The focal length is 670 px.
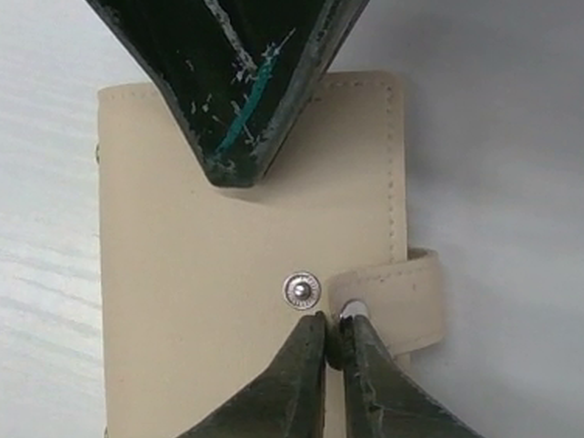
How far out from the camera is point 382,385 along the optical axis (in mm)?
98

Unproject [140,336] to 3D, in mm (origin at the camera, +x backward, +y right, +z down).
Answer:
(-168, -37, 29)

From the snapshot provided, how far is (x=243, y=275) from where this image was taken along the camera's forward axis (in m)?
0.163

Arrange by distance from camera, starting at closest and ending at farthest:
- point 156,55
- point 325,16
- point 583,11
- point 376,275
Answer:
1. point 325,16
2. point 156,55
3. point 376,275
4. point 583,11

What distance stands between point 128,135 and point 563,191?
0.370 ft

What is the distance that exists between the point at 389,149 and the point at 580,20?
66mm

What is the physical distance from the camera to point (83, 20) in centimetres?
19.2

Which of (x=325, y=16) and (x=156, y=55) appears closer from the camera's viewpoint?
(x=325, y=16)

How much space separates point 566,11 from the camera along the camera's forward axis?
17.5 cm

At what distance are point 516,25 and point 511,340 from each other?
8.4cm

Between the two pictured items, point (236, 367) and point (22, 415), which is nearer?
point (236, 367)

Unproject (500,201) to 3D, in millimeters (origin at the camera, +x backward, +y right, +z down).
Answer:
(-176, 56, -5)

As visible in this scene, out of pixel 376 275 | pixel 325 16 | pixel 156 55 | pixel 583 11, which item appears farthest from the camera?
pixel 583 11

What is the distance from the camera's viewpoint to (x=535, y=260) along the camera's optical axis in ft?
0.573

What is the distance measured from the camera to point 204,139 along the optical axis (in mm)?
146

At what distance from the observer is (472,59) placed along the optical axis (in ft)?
0.582

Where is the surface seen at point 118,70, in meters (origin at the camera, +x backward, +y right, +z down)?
(-0.190, -0.047, -0.040)

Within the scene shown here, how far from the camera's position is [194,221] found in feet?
0.543

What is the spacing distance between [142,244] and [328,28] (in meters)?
0.081

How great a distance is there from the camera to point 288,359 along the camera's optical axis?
0.112 m

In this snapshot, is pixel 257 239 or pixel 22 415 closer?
pixel 257 239

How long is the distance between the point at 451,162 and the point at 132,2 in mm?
92

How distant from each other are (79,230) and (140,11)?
0.082m
